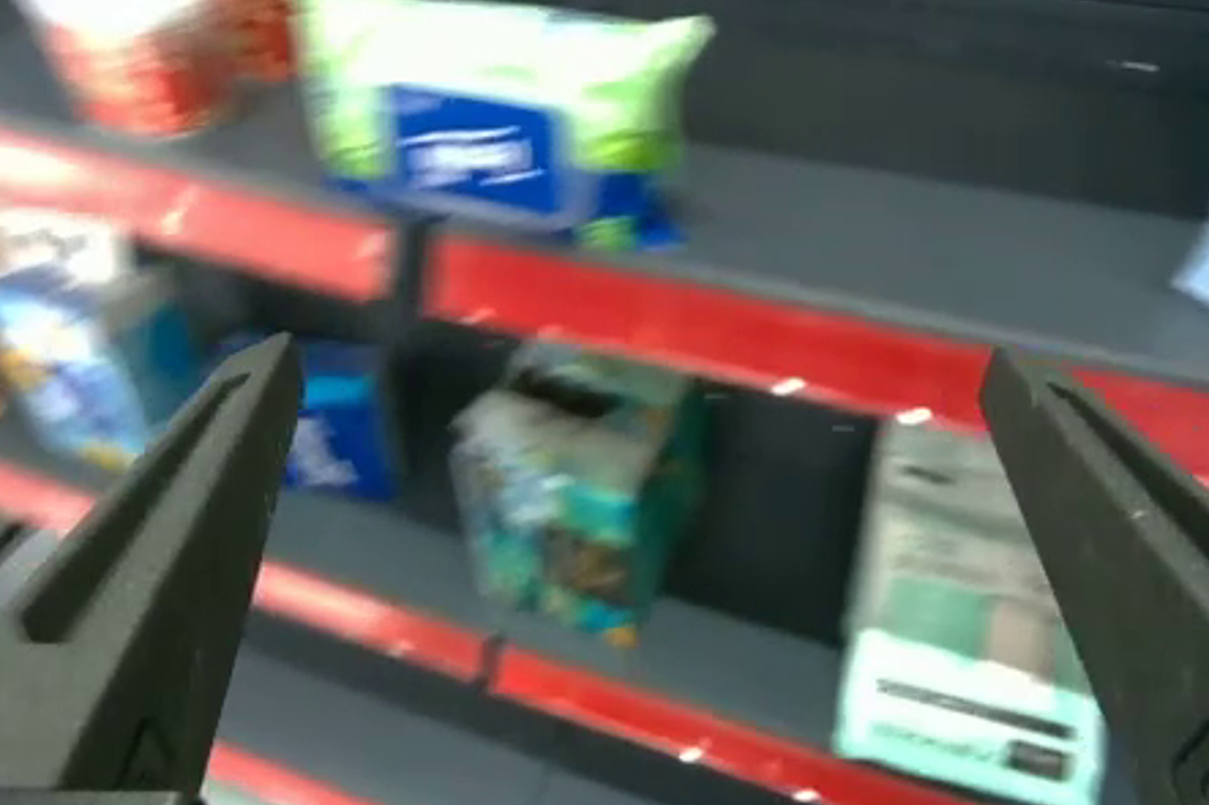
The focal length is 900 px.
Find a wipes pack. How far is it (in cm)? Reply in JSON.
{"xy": [492, 110], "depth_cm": 41.6}
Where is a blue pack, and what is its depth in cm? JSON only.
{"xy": [342, 462], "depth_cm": 84.3}
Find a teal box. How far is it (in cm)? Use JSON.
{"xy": [577, 448], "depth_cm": 63.5}
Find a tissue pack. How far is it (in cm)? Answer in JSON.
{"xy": [967, 708], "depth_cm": 64.7}
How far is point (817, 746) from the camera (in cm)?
67.4
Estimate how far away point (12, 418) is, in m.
1.00
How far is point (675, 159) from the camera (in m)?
0.53
